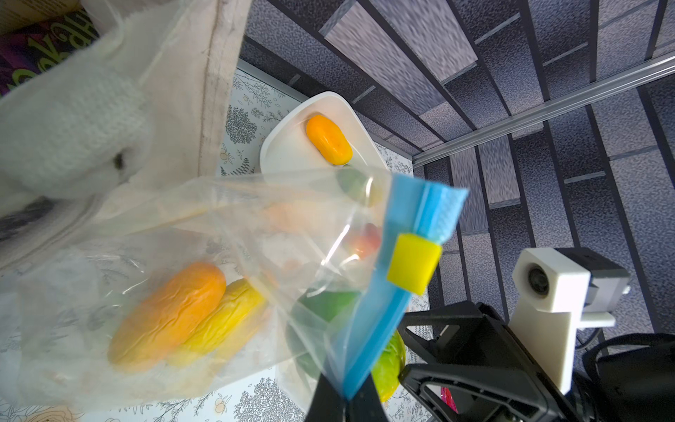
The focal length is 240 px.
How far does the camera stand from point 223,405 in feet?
1.02

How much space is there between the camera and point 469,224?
753mm

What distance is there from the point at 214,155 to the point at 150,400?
0.27 meters

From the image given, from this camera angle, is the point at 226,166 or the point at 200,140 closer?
the point at 200,140

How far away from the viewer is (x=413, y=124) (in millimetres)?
706

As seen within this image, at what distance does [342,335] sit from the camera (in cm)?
7.9

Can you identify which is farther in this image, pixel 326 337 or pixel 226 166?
pixel 226 166

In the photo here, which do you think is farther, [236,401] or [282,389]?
[282,389]

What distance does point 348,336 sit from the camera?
0.08 m

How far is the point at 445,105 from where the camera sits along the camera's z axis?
632mm

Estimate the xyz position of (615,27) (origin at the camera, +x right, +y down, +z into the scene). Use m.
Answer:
(0.514, -0.320, 0.443)

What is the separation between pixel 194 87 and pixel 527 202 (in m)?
0.80

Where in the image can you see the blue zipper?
[424, 211]

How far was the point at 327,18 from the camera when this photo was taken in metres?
0.39

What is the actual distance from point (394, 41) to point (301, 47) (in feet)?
0.57

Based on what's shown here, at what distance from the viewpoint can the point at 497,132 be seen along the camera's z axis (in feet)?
2.36

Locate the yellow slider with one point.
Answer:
(413, 263)

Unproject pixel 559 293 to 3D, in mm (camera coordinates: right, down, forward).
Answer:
(132, 48, 144)

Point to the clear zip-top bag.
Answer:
(219, 226)

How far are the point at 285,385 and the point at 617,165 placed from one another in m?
0.83
